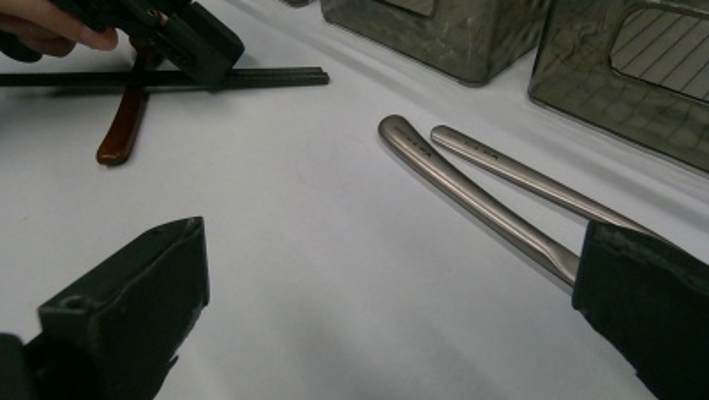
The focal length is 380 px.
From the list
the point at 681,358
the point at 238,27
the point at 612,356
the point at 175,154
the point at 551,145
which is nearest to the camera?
the point at 681,358

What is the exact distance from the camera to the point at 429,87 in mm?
225

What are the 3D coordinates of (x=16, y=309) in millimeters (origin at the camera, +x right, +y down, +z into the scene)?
(-146, 47, 162)

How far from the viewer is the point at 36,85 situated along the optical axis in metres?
0.265

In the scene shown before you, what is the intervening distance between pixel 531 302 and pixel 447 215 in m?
0.048

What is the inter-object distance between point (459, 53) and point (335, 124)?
7.9cm

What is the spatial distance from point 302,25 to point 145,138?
14.4 cm

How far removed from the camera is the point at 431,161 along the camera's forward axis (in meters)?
0.184

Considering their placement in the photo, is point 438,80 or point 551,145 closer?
point 551,145

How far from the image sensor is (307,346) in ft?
0.456

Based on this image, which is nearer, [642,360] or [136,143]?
[642,360]

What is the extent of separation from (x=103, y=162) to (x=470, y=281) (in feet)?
0.662

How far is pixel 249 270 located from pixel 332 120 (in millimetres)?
98

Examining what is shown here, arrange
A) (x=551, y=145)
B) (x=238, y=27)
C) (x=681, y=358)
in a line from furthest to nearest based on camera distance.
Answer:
(x=238, y=27) → (x=551, y=145) → (x=681, y=358)

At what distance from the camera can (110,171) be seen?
21.0 cm

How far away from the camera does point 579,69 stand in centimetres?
18.0

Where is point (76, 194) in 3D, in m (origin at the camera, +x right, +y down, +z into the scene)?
(-0.149, -0.003, 0.202)

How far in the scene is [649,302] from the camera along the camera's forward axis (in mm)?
74

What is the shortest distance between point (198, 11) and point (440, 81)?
15.3 cm

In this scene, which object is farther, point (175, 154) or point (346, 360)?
point (175, 154)

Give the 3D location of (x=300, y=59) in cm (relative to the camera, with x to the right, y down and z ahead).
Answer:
(-3.6, -9.6, 26.0)

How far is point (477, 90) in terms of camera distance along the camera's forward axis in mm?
218

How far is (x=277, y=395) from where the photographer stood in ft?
0.425
